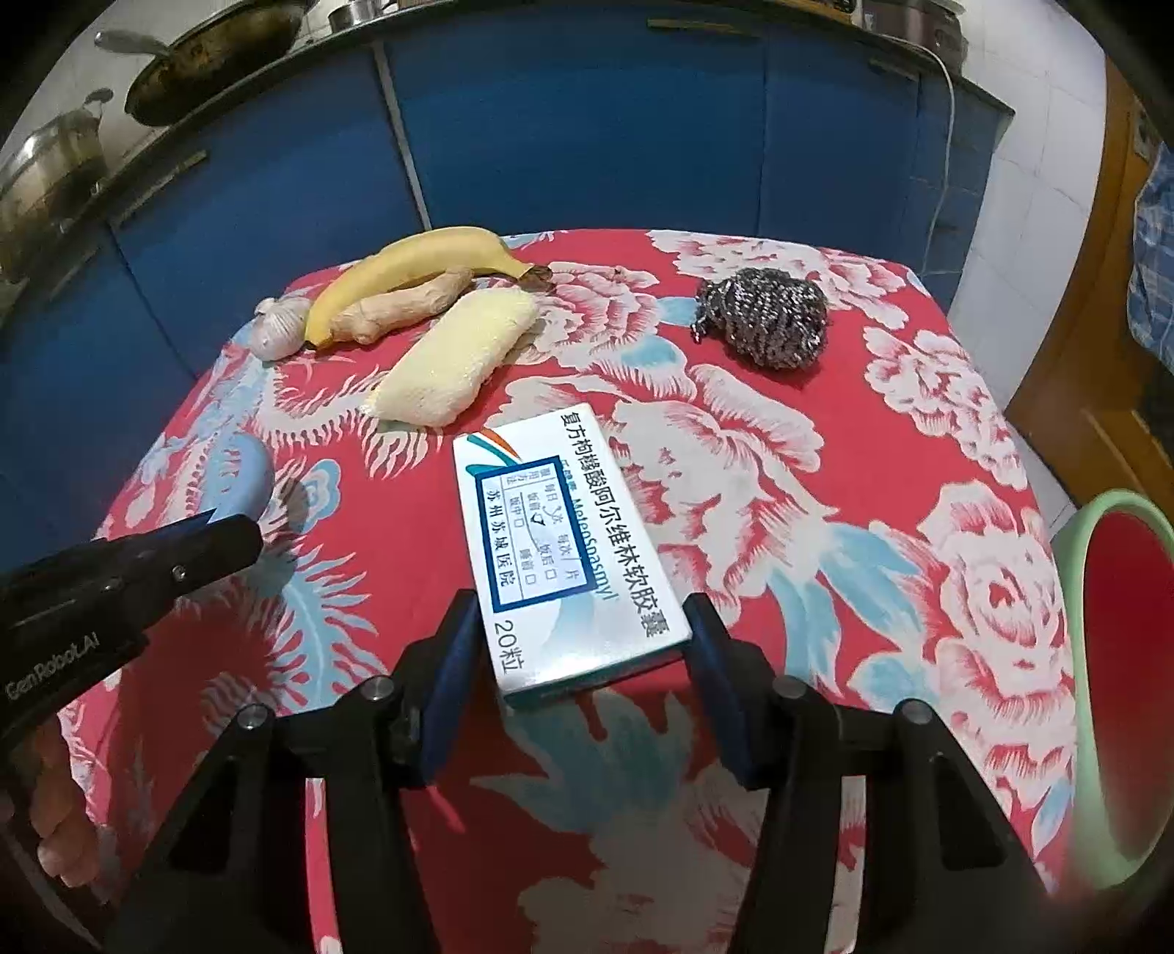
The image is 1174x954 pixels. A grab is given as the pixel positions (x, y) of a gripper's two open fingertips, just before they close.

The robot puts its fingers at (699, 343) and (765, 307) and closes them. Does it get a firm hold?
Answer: Yes

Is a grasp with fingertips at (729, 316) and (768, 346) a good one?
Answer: No

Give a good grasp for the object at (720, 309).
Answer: [[694, 293], [812, 379]]

